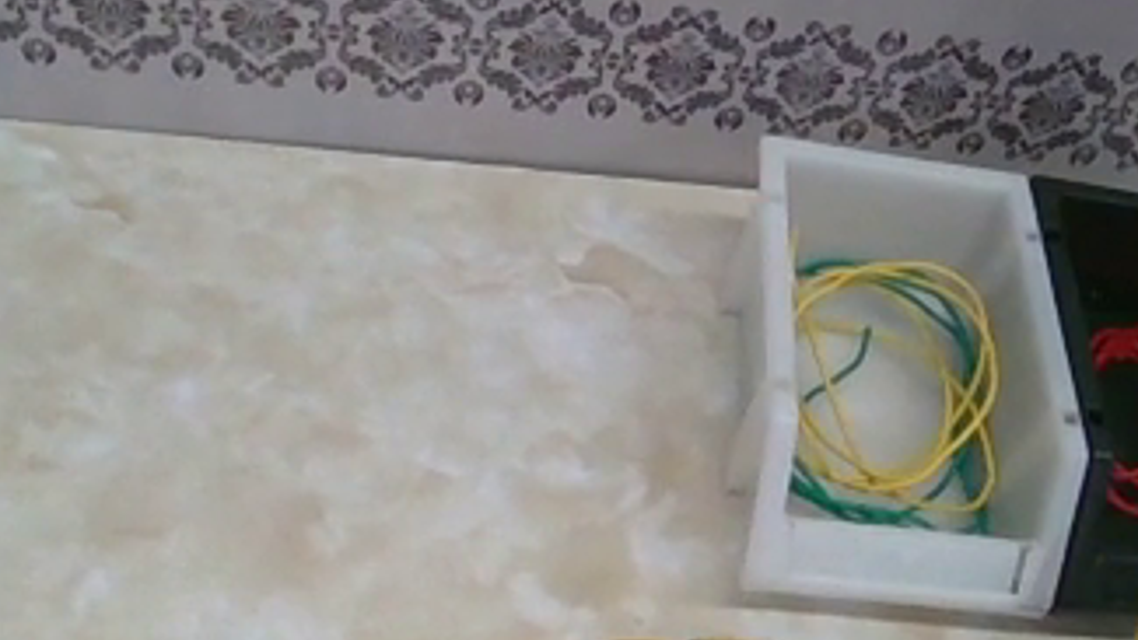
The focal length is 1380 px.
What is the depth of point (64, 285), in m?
0.556
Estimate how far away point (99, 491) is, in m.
0.505
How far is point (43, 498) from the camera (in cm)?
49.9
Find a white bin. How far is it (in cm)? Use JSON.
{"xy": [852, 204], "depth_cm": 59.6}
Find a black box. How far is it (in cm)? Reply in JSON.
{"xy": [1132, 257], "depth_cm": 63.1}
